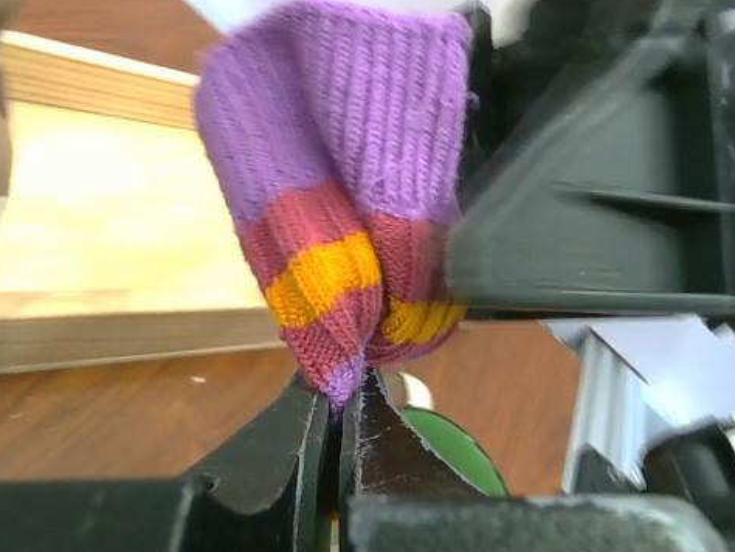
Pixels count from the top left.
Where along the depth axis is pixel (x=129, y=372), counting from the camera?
approx. 36.3 centimeters
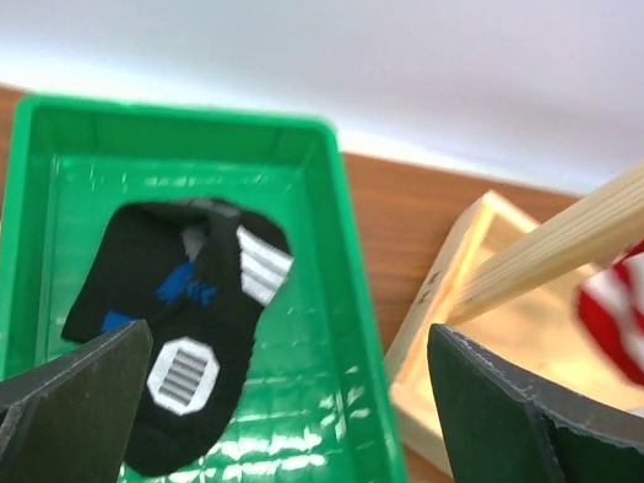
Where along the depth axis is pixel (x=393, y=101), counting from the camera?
approx. 49.2 centimeters
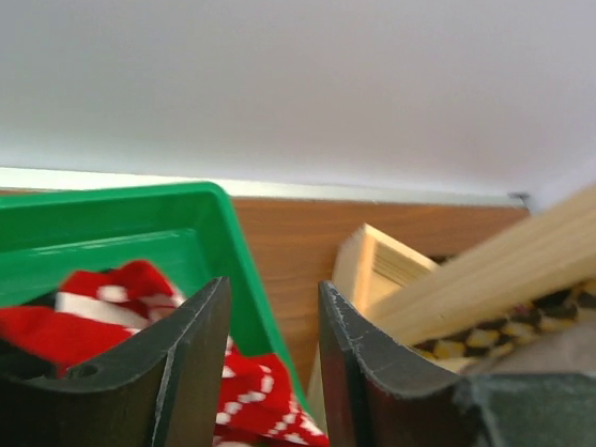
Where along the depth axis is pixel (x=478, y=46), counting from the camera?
approx. 41.8 centimeters
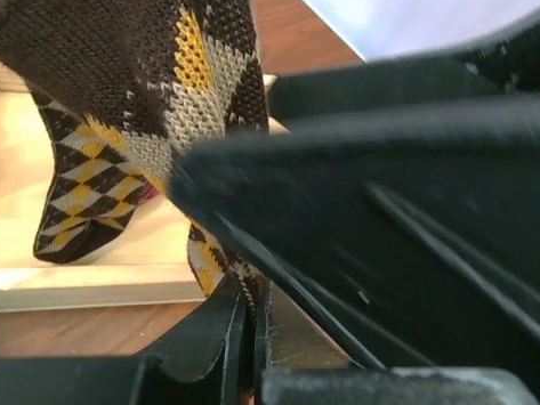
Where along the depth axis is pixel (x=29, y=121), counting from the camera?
approx. 43.3 centimeters
